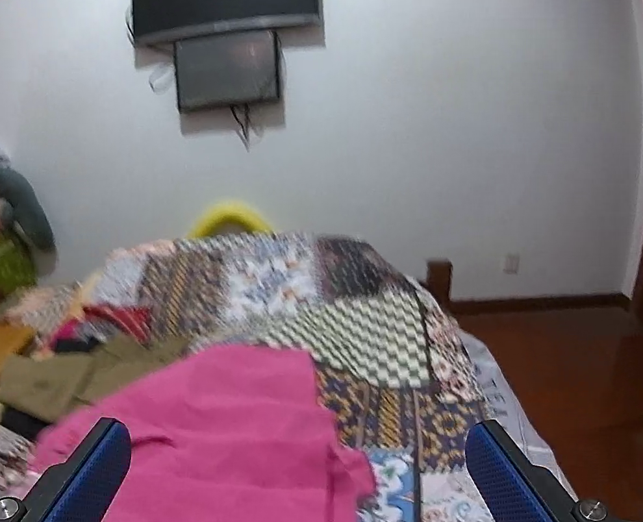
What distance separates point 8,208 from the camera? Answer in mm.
1346 mm

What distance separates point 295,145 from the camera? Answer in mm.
1561 mm

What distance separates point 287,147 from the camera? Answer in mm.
1560 mm

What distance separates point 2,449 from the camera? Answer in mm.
380 mm

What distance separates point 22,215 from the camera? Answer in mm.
1404 mm

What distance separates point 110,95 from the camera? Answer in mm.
1424 mm

